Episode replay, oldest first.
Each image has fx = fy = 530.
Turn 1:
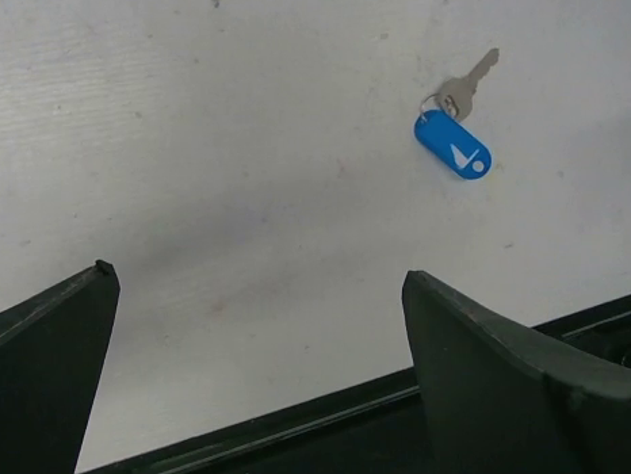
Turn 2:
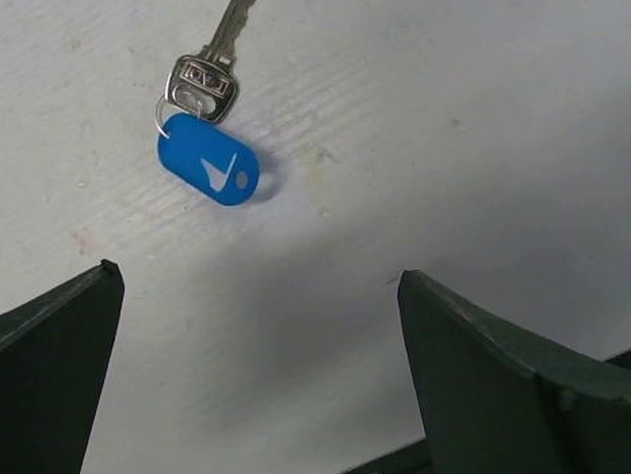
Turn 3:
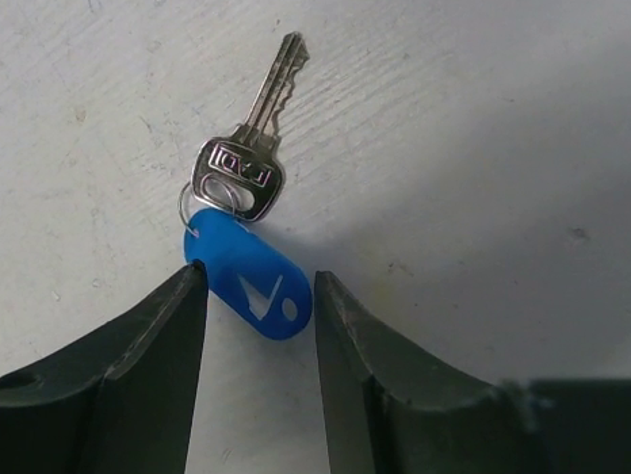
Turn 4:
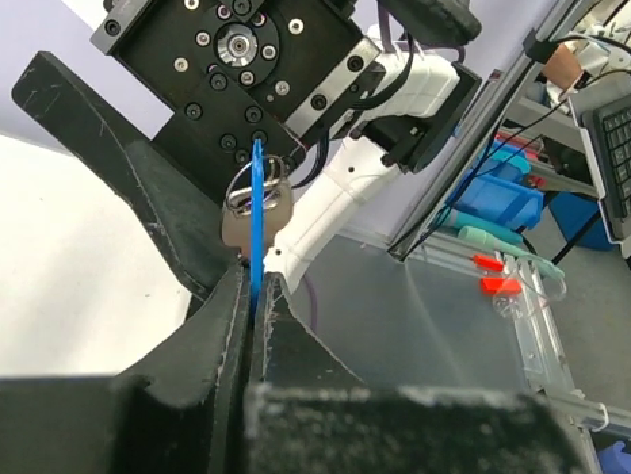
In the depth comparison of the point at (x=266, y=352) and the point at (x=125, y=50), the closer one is the point at (x=266, y=352).
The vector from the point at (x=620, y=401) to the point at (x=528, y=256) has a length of 1308mm.
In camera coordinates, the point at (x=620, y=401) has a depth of 2019mm.
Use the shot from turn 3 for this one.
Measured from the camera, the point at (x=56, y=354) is 86mm away.
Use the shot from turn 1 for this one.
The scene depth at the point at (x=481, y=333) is 99mm.
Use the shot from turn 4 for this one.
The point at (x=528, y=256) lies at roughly 1060mm from the camera.
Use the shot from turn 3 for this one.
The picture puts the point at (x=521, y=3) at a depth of 129mm.
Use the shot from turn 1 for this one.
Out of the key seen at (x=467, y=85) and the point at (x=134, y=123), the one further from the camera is the key seen at (x=467, y=85).
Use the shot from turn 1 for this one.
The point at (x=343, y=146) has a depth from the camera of 293mm.
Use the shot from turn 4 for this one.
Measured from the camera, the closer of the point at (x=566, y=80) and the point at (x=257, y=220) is the point at (x=257, y=220).
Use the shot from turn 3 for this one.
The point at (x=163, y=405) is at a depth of 98mm.
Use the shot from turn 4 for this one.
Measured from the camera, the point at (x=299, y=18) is 204mm away.
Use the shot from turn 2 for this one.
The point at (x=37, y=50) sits 198mm from the camera.
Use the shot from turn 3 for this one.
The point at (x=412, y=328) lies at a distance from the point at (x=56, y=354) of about 95mm.
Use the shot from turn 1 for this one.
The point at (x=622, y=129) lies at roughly 356mm from the camera.
